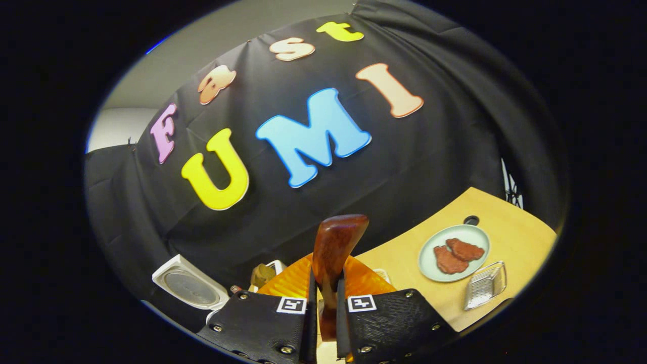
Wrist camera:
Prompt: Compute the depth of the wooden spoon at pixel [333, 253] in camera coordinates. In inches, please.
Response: About 3.3 inches

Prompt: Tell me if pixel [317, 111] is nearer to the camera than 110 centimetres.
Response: Yep

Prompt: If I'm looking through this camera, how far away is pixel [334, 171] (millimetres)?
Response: About 566 millimetres

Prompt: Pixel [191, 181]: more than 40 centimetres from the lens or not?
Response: Yep

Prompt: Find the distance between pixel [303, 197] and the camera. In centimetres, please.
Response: About 58.2 centimetres

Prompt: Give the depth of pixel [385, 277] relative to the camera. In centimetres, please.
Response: About 35.5 centimetres

